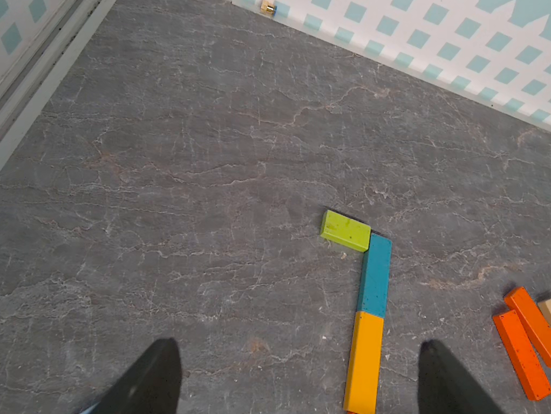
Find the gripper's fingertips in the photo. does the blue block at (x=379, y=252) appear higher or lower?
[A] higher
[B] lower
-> A
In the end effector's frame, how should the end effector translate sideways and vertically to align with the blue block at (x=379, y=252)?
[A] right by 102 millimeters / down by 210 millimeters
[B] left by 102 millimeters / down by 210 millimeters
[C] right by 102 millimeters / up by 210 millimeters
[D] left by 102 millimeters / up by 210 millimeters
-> A
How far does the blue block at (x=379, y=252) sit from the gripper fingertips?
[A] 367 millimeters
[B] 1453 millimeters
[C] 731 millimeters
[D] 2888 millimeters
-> A
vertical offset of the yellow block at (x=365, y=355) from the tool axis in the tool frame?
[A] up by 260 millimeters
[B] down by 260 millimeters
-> B
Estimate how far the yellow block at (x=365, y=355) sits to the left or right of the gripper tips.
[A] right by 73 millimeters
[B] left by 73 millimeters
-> A
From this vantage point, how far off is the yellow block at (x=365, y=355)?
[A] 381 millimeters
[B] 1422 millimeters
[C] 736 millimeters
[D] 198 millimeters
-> A
